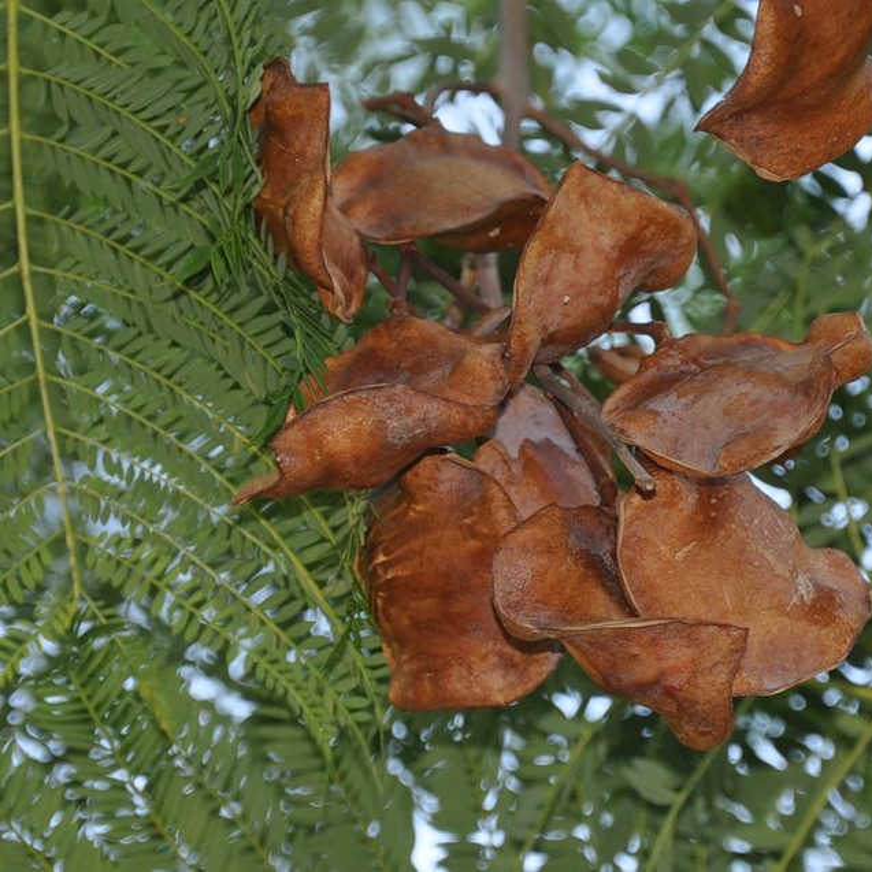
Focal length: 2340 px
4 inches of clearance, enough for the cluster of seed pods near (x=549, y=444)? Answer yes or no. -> No
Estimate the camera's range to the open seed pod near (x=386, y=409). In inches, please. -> 16.4 inches
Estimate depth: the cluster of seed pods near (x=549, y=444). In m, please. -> 0.455 metres
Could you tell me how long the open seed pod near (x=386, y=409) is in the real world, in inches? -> 2.1 inches
